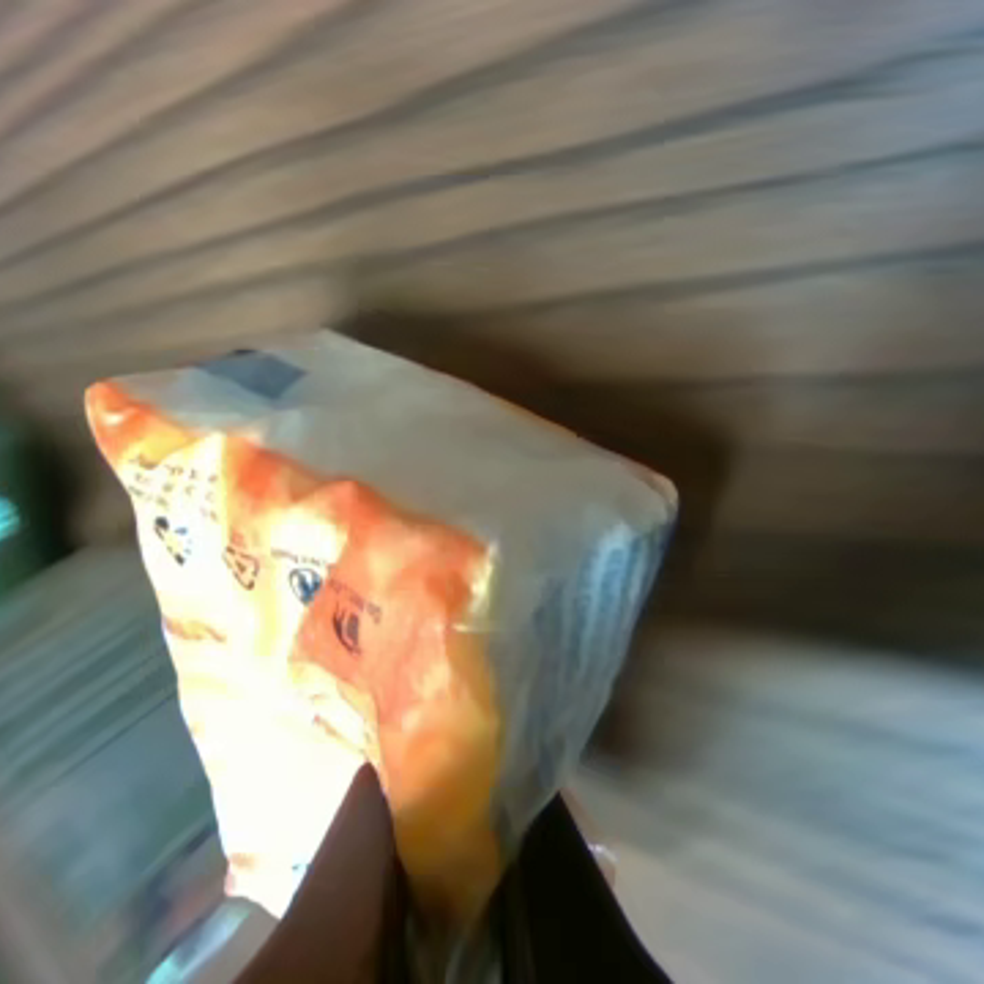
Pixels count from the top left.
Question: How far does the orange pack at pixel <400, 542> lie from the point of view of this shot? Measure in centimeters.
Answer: 6.8 centimeters or so.

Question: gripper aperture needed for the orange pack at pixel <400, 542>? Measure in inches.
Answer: About 1.9 inches across.

